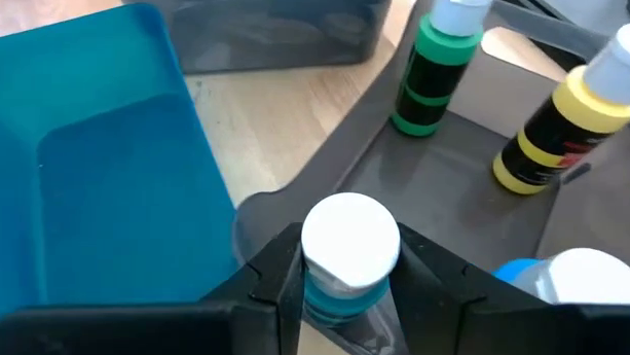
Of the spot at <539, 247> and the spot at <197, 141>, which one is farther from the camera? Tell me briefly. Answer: The spot at <197, 141> is deeper.
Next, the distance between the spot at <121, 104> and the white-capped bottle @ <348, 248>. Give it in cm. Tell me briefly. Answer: About 24cm.
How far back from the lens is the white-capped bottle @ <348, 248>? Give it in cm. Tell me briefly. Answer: The camera is 9cm from the white-capped bottle @ <348, 248>.
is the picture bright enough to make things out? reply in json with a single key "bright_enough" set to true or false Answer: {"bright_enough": true}
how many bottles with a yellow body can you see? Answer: just one
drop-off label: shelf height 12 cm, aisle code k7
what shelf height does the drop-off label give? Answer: the label gives a shelf height of 12 cm.
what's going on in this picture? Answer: a black gripper is at a small bottle with a white cap, with more bottles in a grey tray and an empty blue bin on a wooden surface.
